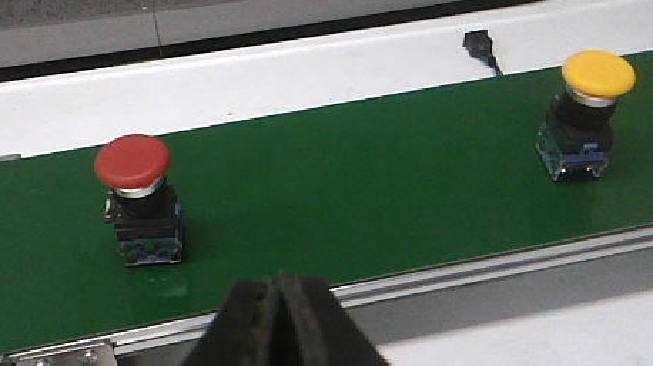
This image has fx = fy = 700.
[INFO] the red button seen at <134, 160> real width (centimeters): 3.7
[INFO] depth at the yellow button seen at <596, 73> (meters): 0.383
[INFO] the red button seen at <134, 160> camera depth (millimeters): 357
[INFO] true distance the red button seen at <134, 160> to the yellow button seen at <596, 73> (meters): 0.252
